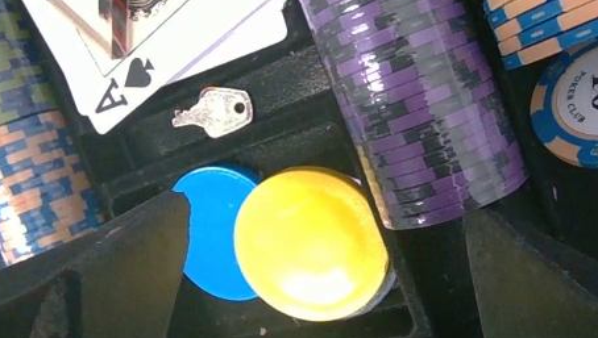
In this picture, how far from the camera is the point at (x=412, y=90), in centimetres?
12.8 centimetres.

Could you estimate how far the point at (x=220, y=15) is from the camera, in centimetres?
16.6 centimetres.

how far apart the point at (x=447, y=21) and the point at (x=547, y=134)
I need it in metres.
0.037 metres.

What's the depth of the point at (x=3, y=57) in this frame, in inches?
7.8 inches.

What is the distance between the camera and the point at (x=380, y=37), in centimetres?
12.8 centimetres.

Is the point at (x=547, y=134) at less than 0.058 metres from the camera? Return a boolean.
False

